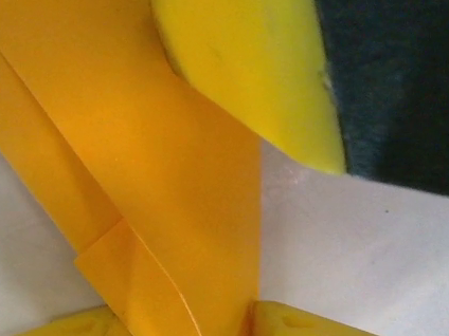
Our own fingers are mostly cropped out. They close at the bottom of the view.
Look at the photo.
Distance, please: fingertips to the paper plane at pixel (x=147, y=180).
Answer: The separation between the fingertips and the paper plane at pixel (x=147, y=180) measures 3.6 centimeters.
